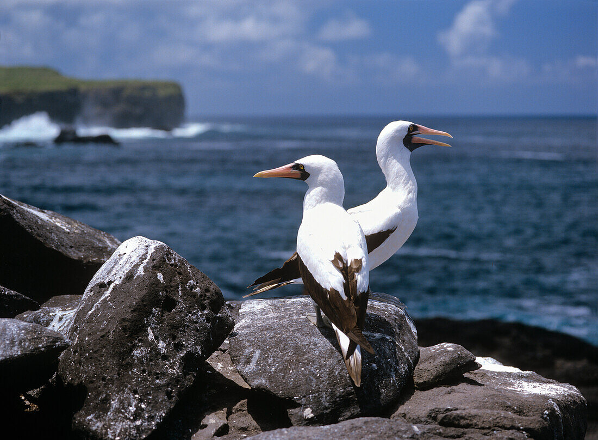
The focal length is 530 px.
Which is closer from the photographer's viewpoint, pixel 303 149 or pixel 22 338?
pixel 22 338

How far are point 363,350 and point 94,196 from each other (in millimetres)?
29325

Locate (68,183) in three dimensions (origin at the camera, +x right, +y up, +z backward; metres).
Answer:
(-15.63, 2.49, -35.69)

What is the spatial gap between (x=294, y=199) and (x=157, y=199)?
790 centimetres

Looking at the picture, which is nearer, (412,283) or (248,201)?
(412,283)

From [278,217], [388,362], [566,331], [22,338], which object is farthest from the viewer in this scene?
[278,217]

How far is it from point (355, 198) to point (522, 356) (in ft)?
59.5

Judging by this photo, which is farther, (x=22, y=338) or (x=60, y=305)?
(x=60, y=305)

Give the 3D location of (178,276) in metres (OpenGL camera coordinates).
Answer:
(-1.02, -0.48, -4.45)

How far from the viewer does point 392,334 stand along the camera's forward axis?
4711 mm

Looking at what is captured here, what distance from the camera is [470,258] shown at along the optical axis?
19922 mm

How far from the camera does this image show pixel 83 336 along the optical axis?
4113mm

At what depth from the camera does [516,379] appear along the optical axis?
5.12 m

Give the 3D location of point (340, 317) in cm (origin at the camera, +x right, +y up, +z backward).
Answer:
(32, -74, -400)

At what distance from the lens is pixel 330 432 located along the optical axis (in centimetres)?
358

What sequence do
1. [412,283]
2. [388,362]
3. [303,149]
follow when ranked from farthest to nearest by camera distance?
[303,149], [412,283], [388,362]

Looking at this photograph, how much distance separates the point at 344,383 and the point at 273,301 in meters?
1.72

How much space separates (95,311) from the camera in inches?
169

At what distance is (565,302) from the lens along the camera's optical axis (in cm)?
1523

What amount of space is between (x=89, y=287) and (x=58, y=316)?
29.4 inches

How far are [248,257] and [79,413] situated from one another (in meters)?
15.5

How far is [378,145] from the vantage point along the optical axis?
6070mm

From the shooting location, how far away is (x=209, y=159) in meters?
54.0
